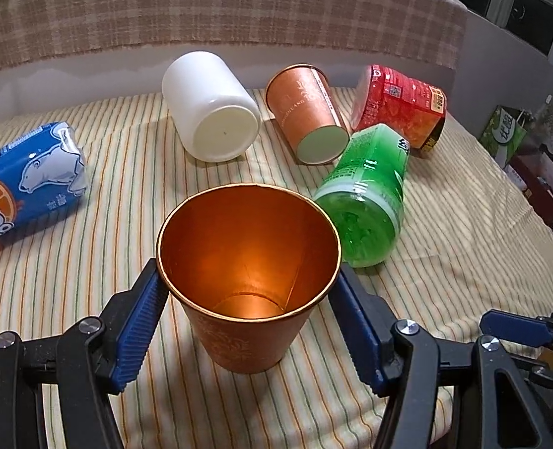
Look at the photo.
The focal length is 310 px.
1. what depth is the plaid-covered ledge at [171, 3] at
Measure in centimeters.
25.2
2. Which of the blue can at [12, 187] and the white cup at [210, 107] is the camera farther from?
white cup
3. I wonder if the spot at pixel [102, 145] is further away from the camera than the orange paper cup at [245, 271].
Yes
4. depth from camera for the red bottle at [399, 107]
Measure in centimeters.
27.7
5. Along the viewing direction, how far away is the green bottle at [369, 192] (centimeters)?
17.5
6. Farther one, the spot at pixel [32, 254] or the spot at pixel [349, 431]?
spot at pixel [32, 254]
